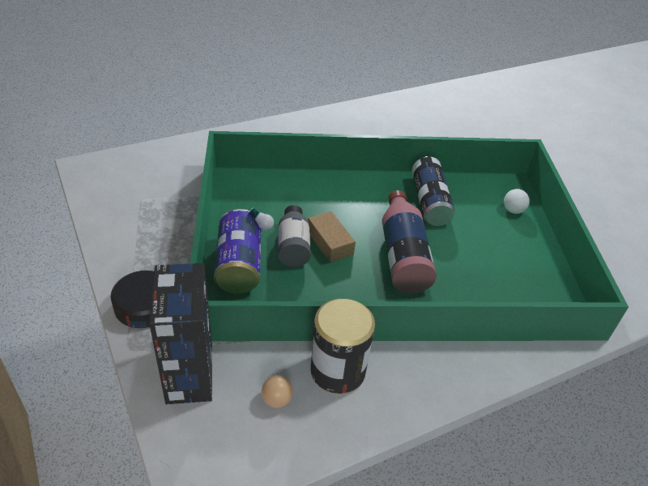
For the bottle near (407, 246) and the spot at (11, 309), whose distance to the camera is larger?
spot at (11, 309)
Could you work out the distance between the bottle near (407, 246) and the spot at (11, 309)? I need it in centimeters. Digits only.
134.7
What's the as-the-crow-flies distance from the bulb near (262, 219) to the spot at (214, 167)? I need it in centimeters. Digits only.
21.8
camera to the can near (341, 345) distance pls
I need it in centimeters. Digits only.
74.0
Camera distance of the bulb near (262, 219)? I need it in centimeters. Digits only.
94.5
